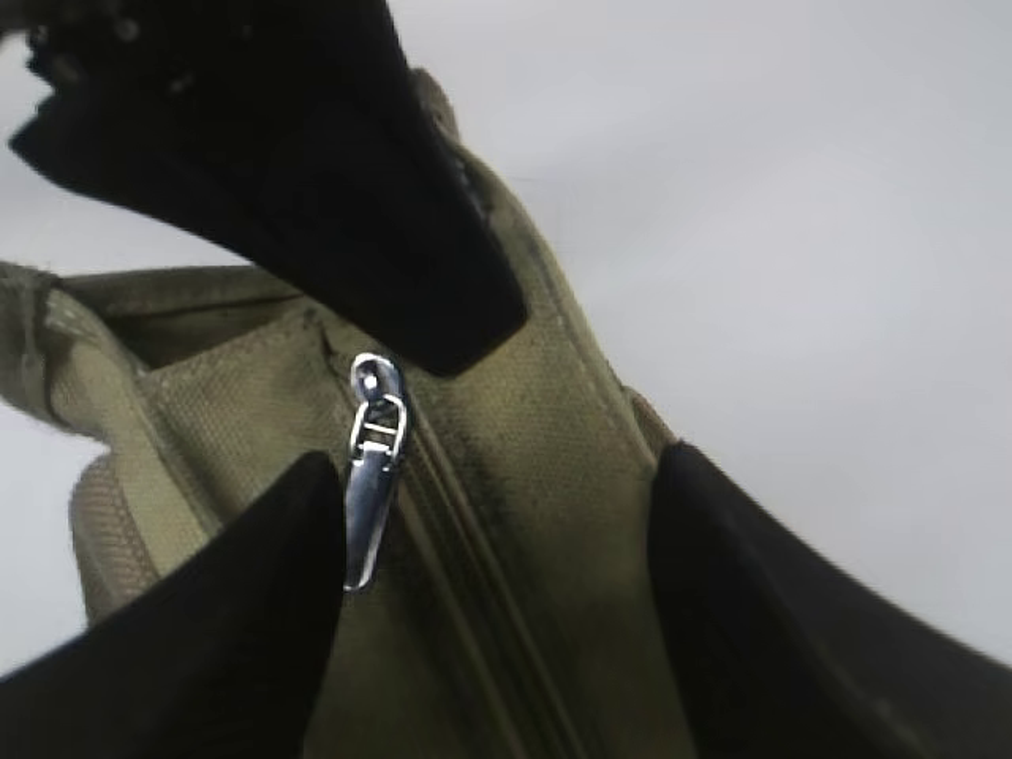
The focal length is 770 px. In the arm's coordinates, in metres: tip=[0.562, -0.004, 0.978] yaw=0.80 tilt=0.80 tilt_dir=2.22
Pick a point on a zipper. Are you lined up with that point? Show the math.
Zipper: pixel (465, 555)
Spot straight below the gripper: (481, 532)
Offset right in the picture ≈ -0.003 m
Offset up in the picture ≈ -0.004 m
Picture right, in the arm's axes = (cos(yaw), sin(yaw)) = (cos(0.80), sin(0.80)) = (0.697, 0.717)
Picture up, in the arm's axes = (-sin(yaw), cos(yaw)) = (-0.717, 0.697)
Move = offset right × picture right + offset up × picture up = -0.003 × (0.697, 0.717) + (-0.004) × (-0.717, 0.697) = (0.001, -0.005) m
New position = tip + move = (0.562, -0.004) + (0.001, -0.005) = (0.563, -0.009) m
Distance to move = √(0.001² + (-0.005)²) = 0.005 m
Lined up (within 0.02 m)? 0.005 < 0.02, so yes
